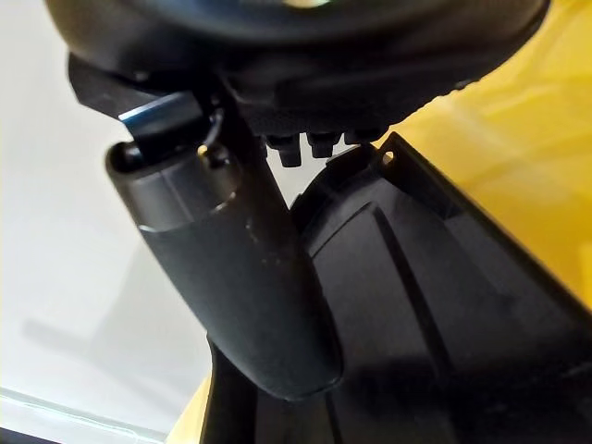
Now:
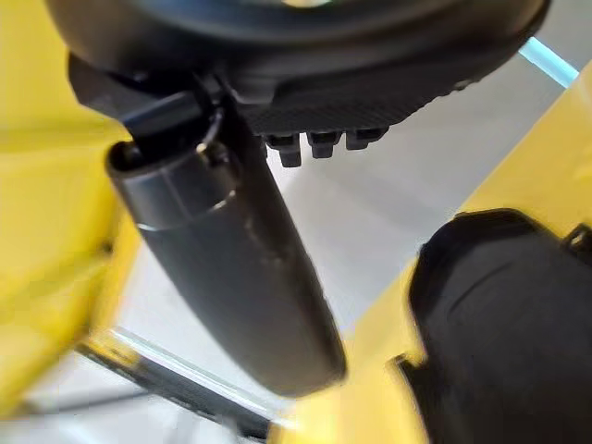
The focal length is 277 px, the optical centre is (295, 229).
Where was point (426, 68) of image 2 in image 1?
on the gripper
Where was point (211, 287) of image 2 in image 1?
on the gripper
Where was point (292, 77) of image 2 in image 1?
on the gripper
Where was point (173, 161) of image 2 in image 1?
on the gripper
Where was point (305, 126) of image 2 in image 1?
on the gripper
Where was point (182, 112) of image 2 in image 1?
on the gripper
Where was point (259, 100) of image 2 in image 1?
on the gripper
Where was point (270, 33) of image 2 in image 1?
on the gripper
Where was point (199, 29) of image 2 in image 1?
on the gripper
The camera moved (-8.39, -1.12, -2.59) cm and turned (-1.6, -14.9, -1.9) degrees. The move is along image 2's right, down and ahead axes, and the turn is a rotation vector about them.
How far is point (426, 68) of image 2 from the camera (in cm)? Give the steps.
In image 1: it moves with the camera, so can't triangulate
Depth by eye ≈ 5.0 cm
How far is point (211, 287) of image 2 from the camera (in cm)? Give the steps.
In image 1: it moves with the camera, so can't triangulate
Depth by eye ≈ 6.3 cm
